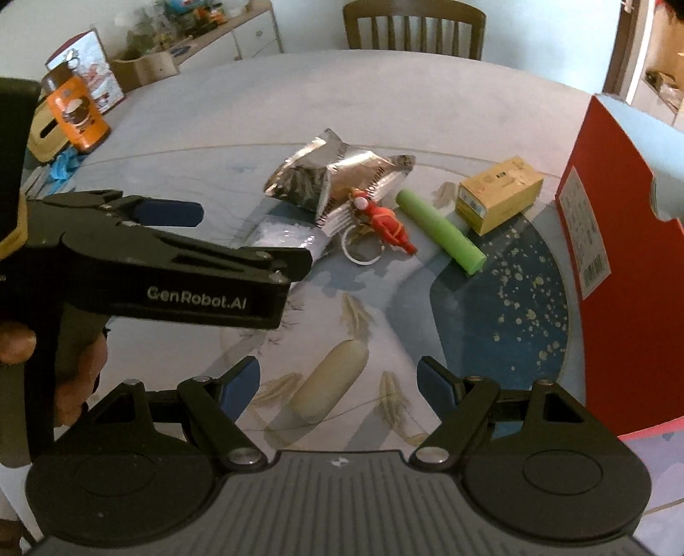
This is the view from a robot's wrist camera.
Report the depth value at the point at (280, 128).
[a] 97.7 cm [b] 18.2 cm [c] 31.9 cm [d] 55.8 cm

[c]

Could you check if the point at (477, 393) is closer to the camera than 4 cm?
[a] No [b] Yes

[a]

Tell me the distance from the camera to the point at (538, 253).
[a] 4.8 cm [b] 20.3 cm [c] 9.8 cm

[b]

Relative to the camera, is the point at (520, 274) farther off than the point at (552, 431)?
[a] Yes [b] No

[a]

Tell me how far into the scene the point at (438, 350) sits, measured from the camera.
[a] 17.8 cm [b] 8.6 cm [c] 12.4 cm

[a]

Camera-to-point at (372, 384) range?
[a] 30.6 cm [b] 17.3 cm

[b]

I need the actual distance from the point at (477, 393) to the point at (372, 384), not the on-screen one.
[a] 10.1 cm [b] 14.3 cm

[a]

